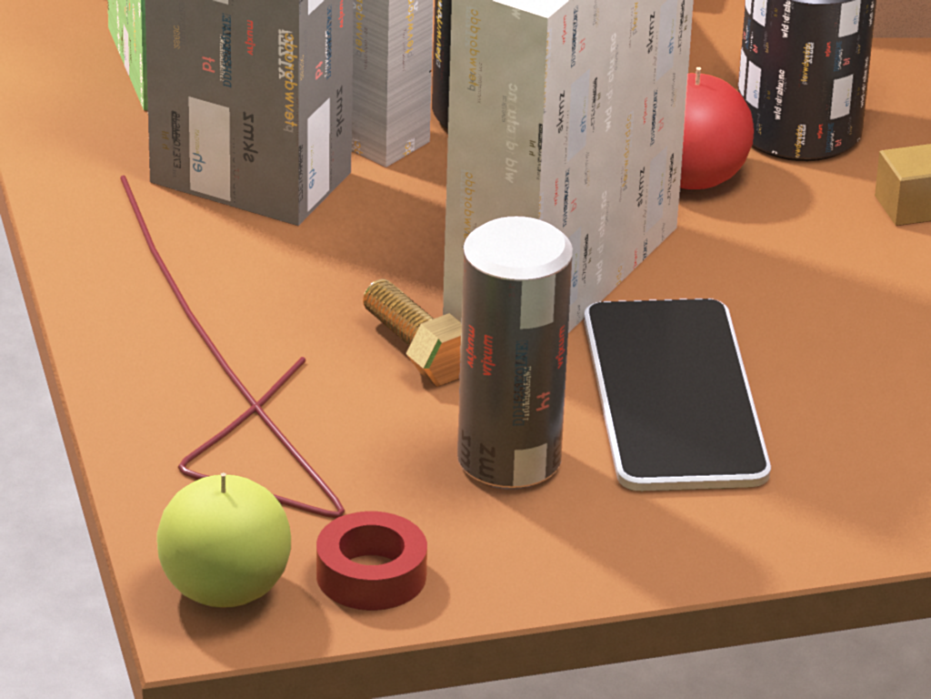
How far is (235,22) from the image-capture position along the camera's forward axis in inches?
77.83

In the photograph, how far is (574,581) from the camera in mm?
1781

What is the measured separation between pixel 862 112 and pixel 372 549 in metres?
0.479

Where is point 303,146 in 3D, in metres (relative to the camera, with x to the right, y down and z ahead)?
(-0.089, -0.112, 2.007)

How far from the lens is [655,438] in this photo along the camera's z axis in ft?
6.119

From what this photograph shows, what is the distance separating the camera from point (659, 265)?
2011mm

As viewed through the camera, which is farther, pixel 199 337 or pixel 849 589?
pixel 199 337

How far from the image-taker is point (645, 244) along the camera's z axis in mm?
2008

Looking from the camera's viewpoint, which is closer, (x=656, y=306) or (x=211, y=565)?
(x=211, y=565)

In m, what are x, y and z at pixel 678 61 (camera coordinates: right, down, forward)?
(0.115, -0.155, 1.967)

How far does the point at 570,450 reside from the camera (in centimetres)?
186.9

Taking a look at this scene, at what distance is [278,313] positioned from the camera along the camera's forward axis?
1.962m

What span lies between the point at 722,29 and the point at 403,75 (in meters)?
0.255

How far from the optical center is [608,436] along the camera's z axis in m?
1.876

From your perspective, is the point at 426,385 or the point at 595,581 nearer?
the point at 595,581

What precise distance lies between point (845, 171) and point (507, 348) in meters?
0.381

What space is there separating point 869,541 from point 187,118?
0.471 m
